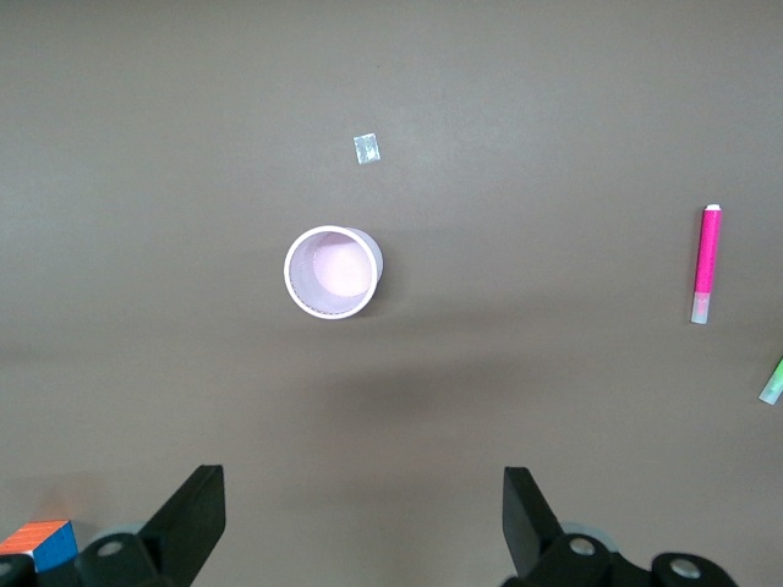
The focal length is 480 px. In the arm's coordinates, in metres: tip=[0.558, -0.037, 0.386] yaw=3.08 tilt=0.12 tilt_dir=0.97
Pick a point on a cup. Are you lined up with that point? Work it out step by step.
Cup: at (333, 269)
Going straight down, the gripper lands at: (408, 286)
Gap right in the picture ≈ -0.085 m
Gap up in the picture ≈ 0.023 m
Picture right, in the arm's axes = (cos(yaw), sin(yaw)) = (cos(3.08), sin(3.08)) = (-0.998, 0.062)
Picture up, in the arm's axes = (-sin(yaw), cos(yaw)) = (-0.062, -0.998)
Move = gap right × picture right + gap up × picture up = -0.085 × (-0.998, 0.062) + 0.023 × (-0.062, -0.998) = (0.083, -0.028) m
New position = tip + move = (0.558, -0.037) + (0.083, -0.028) = (0.641, -0.065) m
Length of the move = √(0.083² + (-0.028)²) = 0.088 m
Lined up (within 0.02 m)? 0.088 ≥ 0.02, so no
